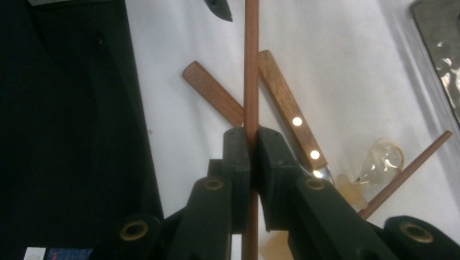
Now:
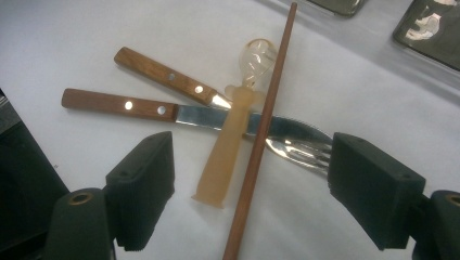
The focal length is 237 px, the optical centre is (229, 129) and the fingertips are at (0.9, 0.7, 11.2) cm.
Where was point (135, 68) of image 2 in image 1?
[267, 84]
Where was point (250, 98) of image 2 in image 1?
[354, 199]
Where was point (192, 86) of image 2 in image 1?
[311, 146]
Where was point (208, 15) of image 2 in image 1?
[360, 68]
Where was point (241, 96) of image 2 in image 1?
[348, 193]
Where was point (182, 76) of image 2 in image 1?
[307, 128]
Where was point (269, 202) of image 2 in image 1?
out of view
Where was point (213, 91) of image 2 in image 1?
[324, 164]
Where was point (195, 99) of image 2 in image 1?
[306, 160]
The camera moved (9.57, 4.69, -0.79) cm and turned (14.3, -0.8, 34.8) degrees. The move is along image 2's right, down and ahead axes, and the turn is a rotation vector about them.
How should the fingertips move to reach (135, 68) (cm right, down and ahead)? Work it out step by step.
Same point in image 1: (267, 84)
Lens distortion: small
Without the rotation = (267, 84) rotated by (-14.3, 0.8, -34.8) degrees = (255, 126)
Shift in x = 255 - 135 = 120 px
Pixels from centre = 255 - 229 = 26 px
Depth = (focal length * move right - pixels from centre * move ahead) / shift = (237 * 9.57 - 26 * (-0.79)) / 120 = (2268.09 - (-20.54)) / 120 = 2288.63 / 120 = 19.1 cm
Right of the camera ≈ -7.7 cm
Down from the camera ≈ -5.0 cm
Offset = (right, down, depth) - fingertips = (-7.7, -5.0, 19.1) - (0.9, 0.7, 11.2) = (-8.6, -5.7, 7.9) cm
Between the fingers? no
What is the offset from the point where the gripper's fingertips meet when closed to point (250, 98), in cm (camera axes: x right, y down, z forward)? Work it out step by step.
Same point in image 1: (354, 199)
Lens distortion: small
Without the rotation = (354, 199) rotated by (-14.3, 0.8, -34.8) degrees = (403, 171)
Shift in x = 403 - 250 = 153 px
Pixels from centre = 403 - 229 = 174 px
Depth = (focal length * move right - pixels from centre * move ahead) / shift = (237 * 9.57 - 174 * (-0.79)) / 153 = (2268.09 - (-137.46)) / 153 = 2405.55 / 153 = 15.7 cm
Right of the camera = (x - centre x) * depth / focal length = (250 - 229) * 15.7 / 237 = 1.4 cm
Down from the camera = (y - centre y) * depth / focal length = (98 - 129) * 15.7 / 237 = -2.1 cm
Offset = (right, down, depth) - fingertips = (1.4, -2.1, 15.7) - (0.9, 0.7, 11.2) = (0.5, -2.8, 4.5) cm
Between the fingers? no
